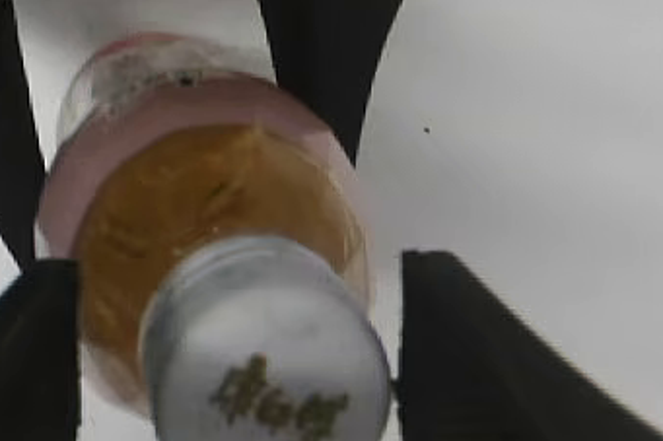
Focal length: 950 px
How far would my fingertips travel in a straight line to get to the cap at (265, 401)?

21 mm.

